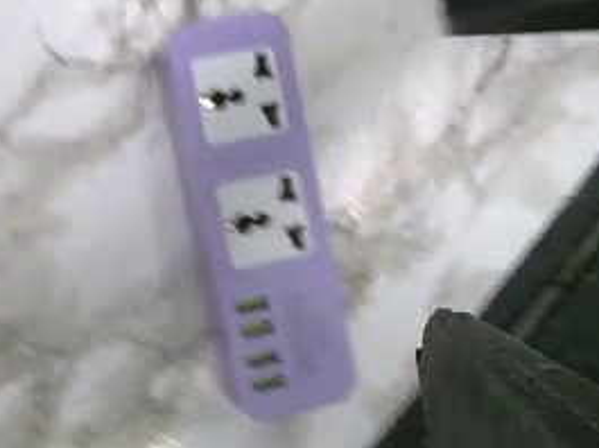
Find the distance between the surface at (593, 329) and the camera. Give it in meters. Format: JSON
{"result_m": 0.432}
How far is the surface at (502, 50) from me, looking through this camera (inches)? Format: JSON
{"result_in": 16.4}
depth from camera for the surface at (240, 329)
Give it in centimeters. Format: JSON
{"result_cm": 34.7}
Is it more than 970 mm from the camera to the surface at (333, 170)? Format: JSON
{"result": false}
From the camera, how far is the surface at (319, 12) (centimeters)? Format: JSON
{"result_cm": 39.0}
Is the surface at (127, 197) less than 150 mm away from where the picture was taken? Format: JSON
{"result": false}
